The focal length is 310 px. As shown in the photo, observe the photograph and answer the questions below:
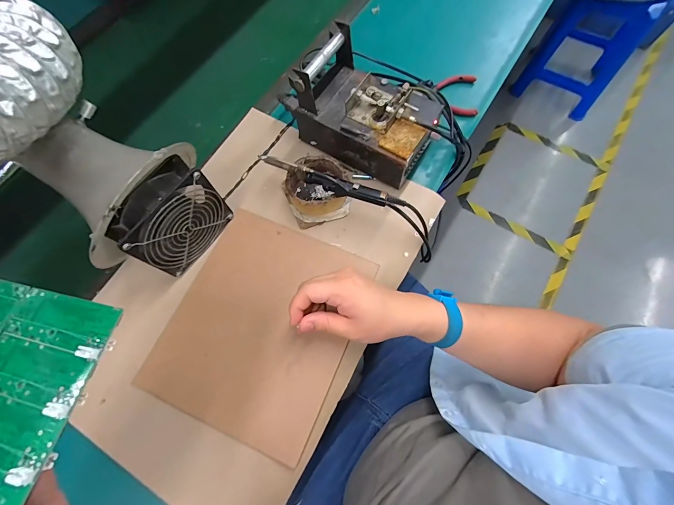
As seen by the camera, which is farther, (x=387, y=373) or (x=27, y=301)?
(x=387, y=373)

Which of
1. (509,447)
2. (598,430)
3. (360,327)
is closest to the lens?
(598,430)

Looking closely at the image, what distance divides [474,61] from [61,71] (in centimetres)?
61.1

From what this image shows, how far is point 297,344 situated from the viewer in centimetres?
38.7

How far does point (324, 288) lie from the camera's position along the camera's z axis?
13.12 inches

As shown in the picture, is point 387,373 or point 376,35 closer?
point 387,373

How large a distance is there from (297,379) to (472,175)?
4.145 feet

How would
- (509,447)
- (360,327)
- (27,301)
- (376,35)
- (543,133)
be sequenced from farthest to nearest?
(543,133)
(376,35)
(360,327)
(509,447)
(27,301)

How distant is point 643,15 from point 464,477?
1.638 meters

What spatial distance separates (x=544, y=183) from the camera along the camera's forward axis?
1.401 metres

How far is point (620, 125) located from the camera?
1.377 metres

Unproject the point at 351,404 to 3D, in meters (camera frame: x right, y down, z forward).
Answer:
(0.025, 0.264, 0.530)

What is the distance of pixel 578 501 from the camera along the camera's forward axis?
0.642ft

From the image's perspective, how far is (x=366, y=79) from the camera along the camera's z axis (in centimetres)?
42.7

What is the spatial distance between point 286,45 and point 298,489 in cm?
77.1

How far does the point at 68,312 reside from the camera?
0.578ft

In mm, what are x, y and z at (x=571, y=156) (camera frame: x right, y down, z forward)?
(1049, -430, 1373)

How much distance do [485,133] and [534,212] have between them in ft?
1.447

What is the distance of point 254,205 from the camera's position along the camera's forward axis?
0.456 m

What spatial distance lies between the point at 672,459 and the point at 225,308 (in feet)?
1.338

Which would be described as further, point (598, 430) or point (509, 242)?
point (509, 242)

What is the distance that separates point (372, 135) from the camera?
409 mm

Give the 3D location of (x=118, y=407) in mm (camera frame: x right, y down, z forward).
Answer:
(-266, 189, 372)
